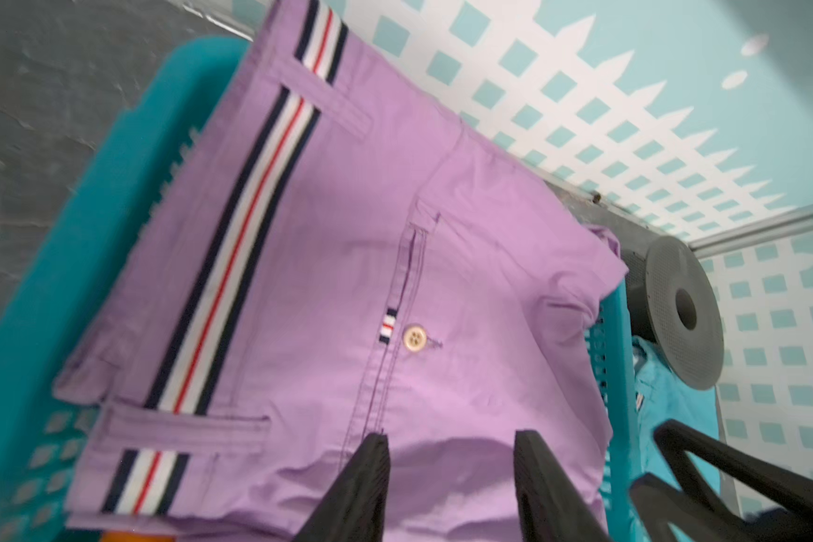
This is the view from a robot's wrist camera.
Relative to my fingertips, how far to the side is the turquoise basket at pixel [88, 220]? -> Left by 14.2 cm
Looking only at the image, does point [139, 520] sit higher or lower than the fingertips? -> Lower
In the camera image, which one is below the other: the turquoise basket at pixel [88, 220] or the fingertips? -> The fingertips
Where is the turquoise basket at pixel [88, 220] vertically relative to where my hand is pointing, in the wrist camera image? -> Up by 5.0 cm
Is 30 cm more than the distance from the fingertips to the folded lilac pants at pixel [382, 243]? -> Yes
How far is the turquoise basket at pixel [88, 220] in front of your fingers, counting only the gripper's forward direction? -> 5.9 cm
